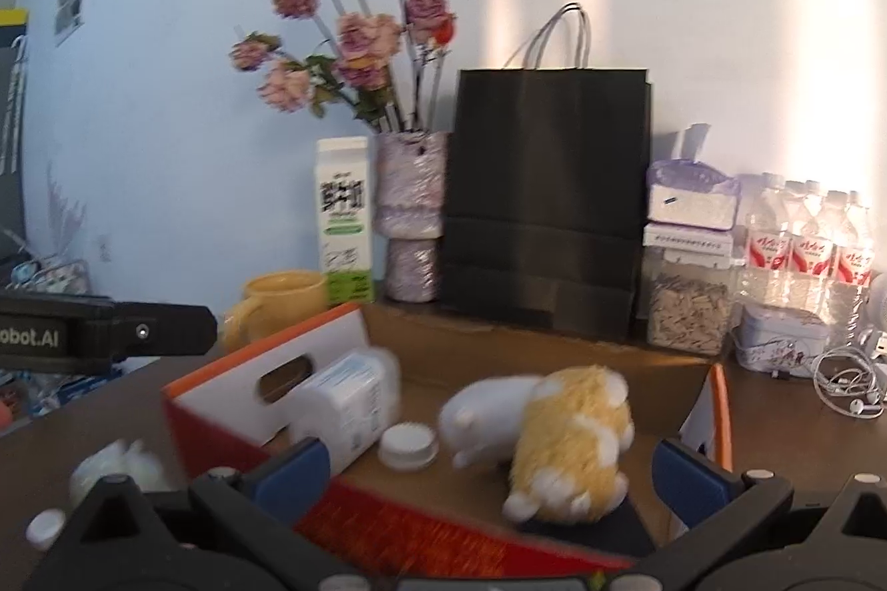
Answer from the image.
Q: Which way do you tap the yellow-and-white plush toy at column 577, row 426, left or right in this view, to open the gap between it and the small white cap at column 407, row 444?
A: Right
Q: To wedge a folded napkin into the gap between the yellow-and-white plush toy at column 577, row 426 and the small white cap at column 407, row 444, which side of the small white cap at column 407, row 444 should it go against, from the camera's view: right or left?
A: Right
